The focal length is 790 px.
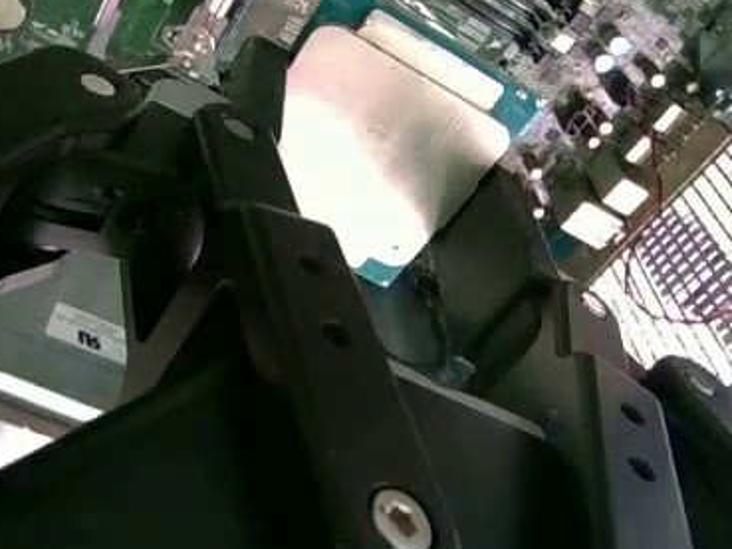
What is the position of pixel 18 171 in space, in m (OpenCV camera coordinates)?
(-0.039, -0.011, 0.085)

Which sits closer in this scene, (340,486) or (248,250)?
(340,486)

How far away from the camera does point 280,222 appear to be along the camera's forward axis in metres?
0.089

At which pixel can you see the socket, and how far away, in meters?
[274,2], 0.307 meters

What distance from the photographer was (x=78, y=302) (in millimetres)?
278

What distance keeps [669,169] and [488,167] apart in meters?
0.224

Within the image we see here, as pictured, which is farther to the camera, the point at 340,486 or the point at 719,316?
the point at 719,316

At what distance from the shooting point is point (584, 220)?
1.152 feet

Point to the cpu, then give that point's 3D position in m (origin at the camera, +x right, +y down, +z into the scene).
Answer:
[379, 137], at (0.002, -0.025, 0.144)

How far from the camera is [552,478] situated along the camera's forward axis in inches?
3.48

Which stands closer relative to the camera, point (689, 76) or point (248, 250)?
point (248, 250)

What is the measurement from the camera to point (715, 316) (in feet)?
0.950

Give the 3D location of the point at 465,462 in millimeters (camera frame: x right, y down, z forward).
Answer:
(10, 19, 83)

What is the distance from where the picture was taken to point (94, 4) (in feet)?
1.009

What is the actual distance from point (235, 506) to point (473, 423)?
0.103 feet

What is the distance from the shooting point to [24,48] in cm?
31.8

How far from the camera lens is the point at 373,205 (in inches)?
6.01

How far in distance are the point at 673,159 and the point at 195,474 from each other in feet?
1.048
